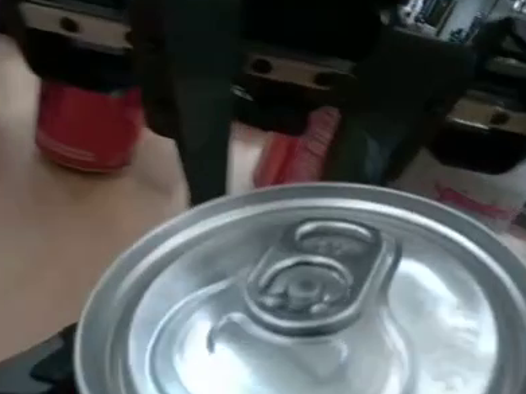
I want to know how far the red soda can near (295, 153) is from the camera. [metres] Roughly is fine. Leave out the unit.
0.25

